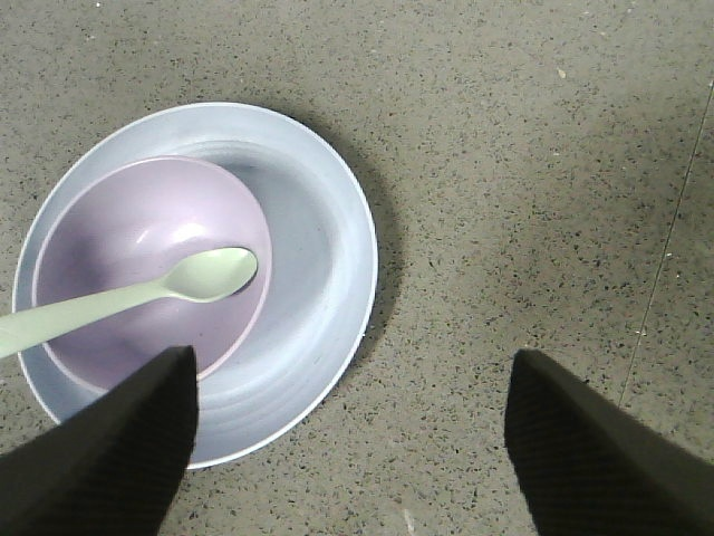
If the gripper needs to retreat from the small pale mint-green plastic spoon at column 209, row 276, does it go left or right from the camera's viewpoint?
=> right
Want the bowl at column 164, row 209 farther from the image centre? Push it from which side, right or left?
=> right
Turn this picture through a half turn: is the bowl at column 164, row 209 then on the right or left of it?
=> right
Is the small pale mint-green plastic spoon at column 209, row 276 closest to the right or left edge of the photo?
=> left
